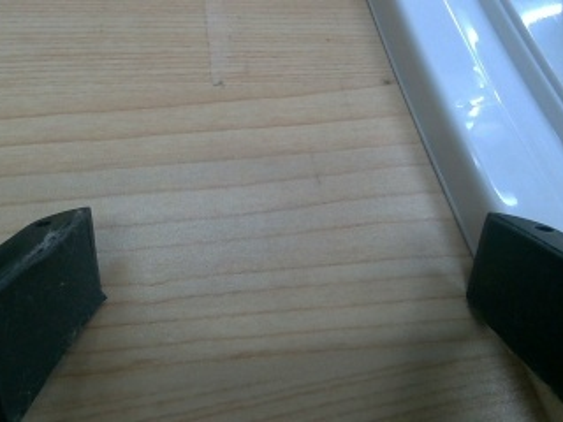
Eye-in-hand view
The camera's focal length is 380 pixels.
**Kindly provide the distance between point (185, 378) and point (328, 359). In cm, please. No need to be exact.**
Approximately 3 centimetres.

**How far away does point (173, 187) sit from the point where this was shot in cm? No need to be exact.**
Approximately 11 centimetres.

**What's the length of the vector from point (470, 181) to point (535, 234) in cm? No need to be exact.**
Approximately 4 centimetres.

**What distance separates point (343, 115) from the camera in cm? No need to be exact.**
Approximately 13 centimetres.

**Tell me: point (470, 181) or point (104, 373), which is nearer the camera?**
Point (104, 373).

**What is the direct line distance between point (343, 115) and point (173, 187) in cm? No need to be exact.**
Approximately 6 centimetres.

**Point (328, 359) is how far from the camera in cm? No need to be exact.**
Approximately 9 centimetres.

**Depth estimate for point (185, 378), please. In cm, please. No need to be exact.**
Approximately 9 centimetres.

